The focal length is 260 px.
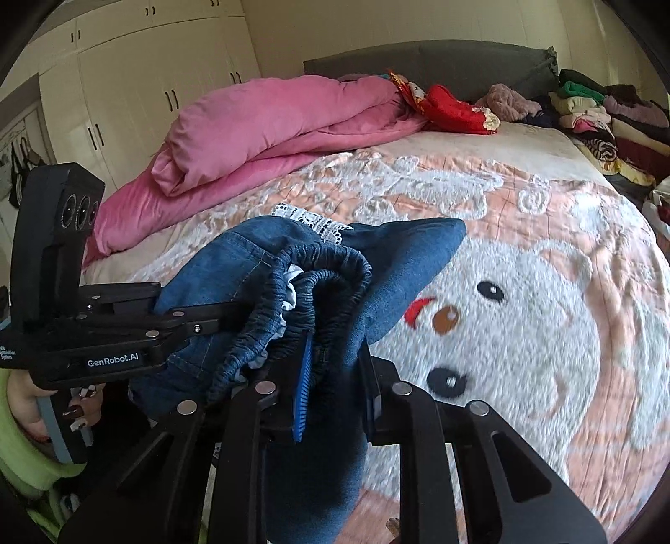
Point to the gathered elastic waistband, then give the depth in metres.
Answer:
[318,275], 0.135 metres

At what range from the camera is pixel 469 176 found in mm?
427

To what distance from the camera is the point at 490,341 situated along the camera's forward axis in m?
0.178

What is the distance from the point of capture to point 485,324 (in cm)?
19.3

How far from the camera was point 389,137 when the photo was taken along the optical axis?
76.8 cm

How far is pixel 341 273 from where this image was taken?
136mm

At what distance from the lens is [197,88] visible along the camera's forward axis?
1.684 metres

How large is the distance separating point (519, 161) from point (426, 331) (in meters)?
0.610

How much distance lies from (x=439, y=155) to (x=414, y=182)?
129 mm

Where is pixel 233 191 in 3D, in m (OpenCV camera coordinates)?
(-0.264, -0.223, 0.622)

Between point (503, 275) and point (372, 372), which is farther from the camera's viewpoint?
point (503, 275)

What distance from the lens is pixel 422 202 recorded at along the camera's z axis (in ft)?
1.195

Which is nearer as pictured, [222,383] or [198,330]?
[222,383]

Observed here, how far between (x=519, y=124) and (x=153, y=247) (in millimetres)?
1645

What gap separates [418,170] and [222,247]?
1.481 ft

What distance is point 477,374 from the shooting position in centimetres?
15.9

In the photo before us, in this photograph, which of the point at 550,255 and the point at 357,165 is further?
the point at 357,165

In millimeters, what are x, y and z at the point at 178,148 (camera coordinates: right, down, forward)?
(-359, -295, 466)
